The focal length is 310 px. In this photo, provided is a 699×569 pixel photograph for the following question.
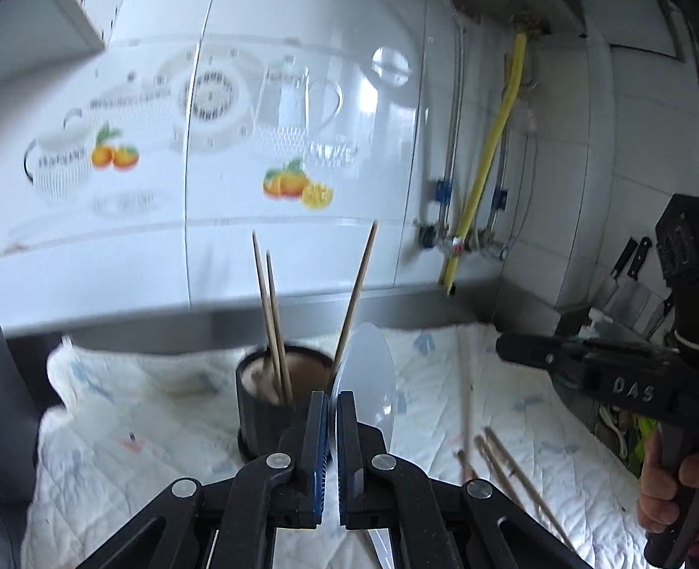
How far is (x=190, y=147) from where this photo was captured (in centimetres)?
31.3

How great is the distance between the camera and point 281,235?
414mm

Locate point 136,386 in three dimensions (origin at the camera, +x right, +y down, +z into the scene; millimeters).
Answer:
(-287, 130, 328)

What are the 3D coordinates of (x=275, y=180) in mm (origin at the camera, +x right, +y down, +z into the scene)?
(-95, -138, 381)

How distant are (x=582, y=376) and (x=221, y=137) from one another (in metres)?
0.41

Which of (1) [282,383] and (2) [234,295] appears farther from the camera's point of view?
(2) [234,295]

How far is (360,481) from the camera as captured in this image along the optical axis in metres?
0.07

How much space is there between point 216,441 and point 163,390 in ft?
0.39

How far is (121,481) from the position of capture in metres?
0.21

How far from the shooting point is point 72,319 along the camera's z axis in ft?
0.95

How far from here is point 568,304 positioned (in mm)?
593

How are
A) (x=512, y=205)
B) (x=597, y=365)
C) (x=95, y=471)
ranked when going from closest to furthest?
(x=597, y=365) → (x=95, y=471) → (x=512, y=205)

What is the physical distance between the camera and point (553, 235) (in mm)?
559

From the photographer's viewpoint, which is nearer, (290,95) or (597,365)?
(597,365)

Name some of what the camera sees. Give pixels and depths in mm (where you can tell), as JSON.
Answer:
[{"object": "translucent white spatula", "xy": [364, 372], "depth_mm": 149}, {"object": "quilted cloth", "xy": [133, 422], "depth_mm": 290}, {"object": "dark utensil cup", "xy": [262, 392]}]

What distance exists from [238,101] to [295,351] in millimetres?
313

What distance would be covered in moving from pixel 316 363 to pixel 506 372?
1.229 ft

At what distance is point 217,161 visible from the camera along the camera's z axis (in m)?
0.34
